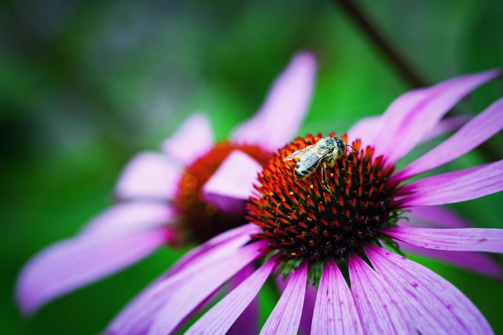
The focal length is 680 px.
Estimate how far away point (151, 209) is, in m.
0.18
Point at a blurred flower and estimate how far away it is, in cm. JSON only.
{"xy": [171, 195], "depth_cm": 18.3}
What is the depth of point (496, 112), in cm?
12.1
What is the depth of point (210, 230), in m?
0.16
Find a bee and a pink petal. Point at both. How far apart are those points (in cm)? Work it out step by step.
Bee: at (318, 157), depth ≈ 12.7 cm
Pink petal: at (79, 265), depth ≈ 15.9 cm
Difference across the image ≈ 5.8 cm
Depth difference = 15.9 − 12.7 = 3.2 cm
Total distance = √(difference across the image² + depth difference²) = √(5.8² + 3.2²) = 6.6 cm
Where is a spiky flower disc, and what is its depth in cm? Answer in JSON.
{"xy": [321, 207], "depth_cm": 12.6}
